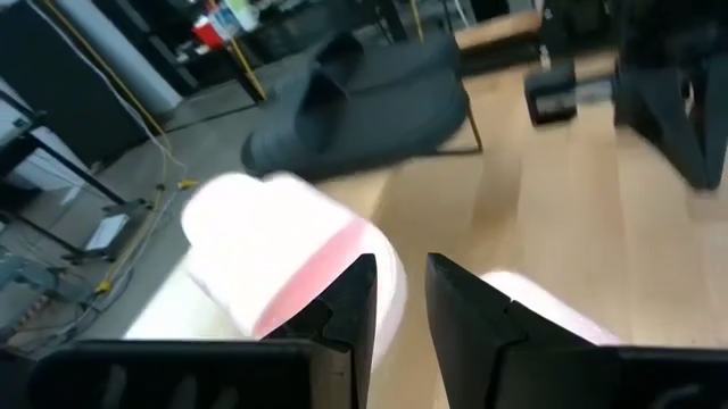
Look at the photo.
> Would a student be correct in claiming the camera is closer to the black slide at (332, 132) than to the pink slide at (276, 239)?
no
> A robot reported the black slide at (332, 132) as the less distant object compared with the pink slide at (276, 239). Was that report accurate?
no
